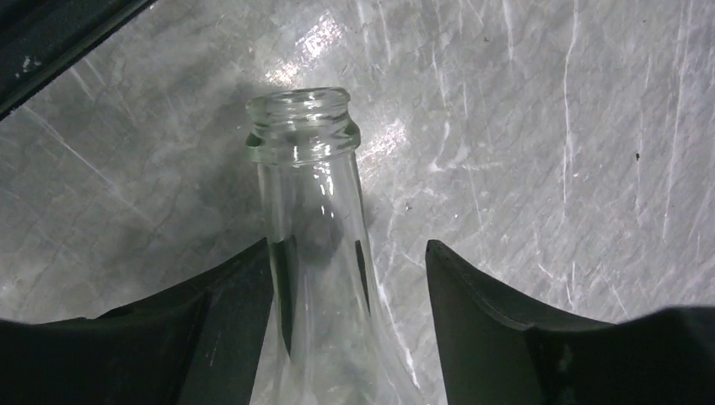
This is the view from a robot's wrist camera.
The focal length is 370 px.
> Which one is more distant from the lens: pixel x=334, y=234 or pixel x=508, y=313?
pixel x=334, y=234
> Please verify whether the lens is less than 0.09 m from pixel x=580, y=44. Return a boolean.
False
> Give me the depth of pixel x=242, y=244. (Unit: m)
0.151
> So how far away from us is pixel x=448, y=19 in this picture, in m?
0.159
> How far apart, point to point, are pixel x=448, y=19 and pixel x=508, y=313, in m?
0.134
